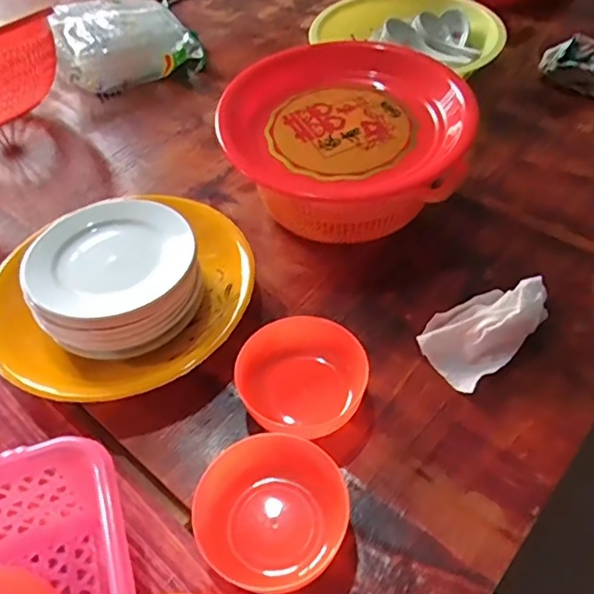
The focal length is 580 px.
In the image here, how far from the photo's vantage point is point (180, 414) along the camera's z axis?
484mm

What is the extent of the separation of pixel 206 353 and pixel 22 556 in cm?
19.6

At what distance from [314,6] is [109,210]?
651 mm

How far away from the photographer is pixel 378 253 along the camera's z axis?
0.58 m

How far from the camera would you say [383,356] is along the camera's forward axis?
500 millimetres

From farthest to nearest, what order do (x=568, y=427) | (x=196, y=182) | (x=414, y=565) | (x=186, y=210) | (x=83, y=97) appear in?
(x=83, y=97) > (x=196, y=182) > (x=186, y=210) > (x=568, y=427) > (x=414, y=565)

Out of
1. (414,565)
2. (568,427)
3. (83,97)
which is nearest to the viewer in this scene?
(414,565)

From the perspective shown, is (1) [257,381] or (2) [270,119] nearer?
(1) [257,381]

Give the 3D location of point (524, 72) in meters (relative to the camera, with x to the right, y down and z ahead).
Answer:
(0.308, -0.304, 0.780)

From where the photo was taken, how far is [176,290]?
1.599 ft

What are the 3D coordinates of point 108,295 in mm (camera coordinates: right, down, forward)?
(-155, -1, 472)

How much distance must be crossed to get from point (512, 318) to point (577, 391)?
0.268 feet

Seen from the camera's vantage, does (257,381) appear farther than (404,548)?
Yes

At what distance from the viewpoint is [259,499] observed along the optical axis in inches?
16.11

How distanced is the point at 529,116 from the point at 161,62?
1.642 ft

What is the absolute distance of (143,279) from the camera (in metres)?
0.48

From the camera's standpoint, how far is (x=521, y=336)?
18.91 inches

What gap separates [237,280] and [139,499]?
208mm

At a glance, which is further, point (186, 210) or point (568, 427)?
point (186, 210)

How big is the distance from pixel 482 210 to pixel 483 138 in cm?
12.2

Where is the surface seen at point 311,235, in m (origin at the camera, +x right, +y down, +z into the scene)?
(0.015, -0.064, 0.601)

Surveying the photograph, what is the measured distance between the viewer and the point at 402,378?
490 mm

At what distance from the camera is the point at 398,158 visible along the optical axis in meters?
0.58
